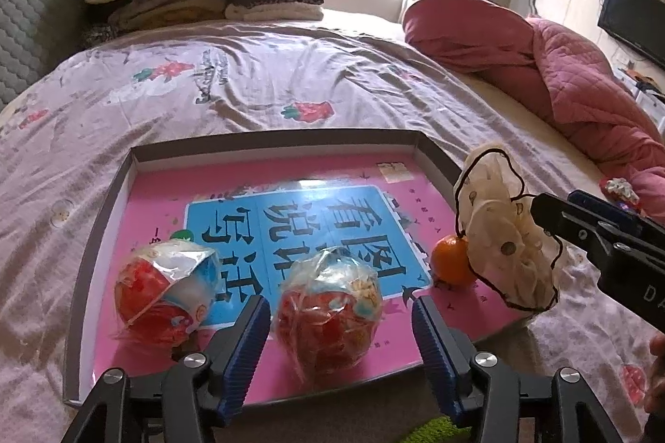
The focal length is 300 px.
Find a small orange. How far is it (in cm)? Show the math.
Position in the image: (450, 260)
Opposite edges: (443, 237), (457, 287)
Apparent size = √((457 - 443)² + (287 - 237)²) = 52 px
True size ≈ 3.5 cm
Depth = focal length × true size / apparent size = 300 × 3.5 / 52 = 20.2 cm
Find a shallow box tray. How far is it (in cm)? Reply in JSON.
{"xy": [107, 212], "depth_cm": 17.1}
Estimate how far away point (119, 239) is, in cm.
18.1
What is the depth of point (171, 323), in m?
0.118
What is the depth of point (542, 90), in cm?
56.8
